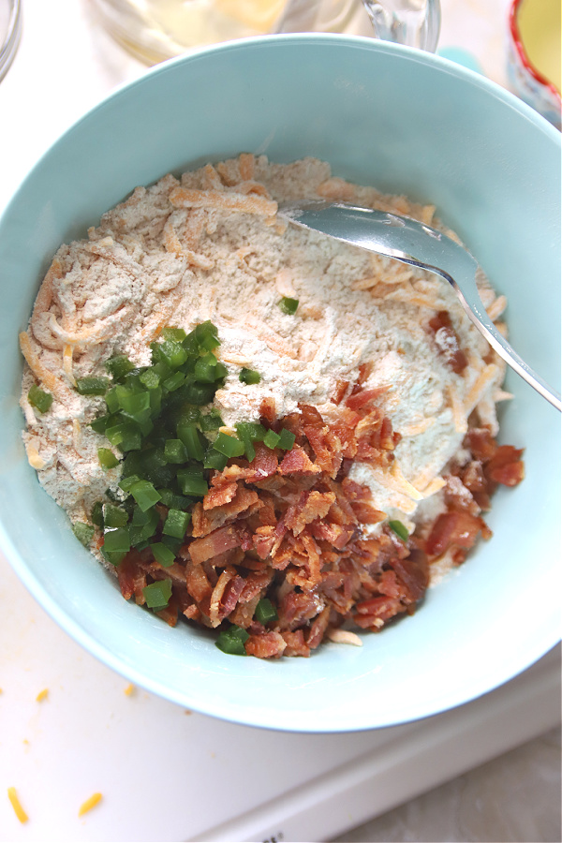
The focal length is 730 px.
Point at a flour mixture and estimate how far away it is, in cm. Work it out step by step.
Location: (260, 408)
Endpoints: (84, 240), (436, 577)
Apparent span = √((436 − 84)² + (577 − 240)²) = 487 px
Physical span ≈ 18.5 cm
Depth = focal length × physical span / apparent span = 730 × 18.5 / 487 = 27.7 cm
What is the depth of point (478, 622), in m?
0.290
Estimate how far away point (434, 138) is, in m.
0.282
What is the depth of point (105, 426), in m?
0.261
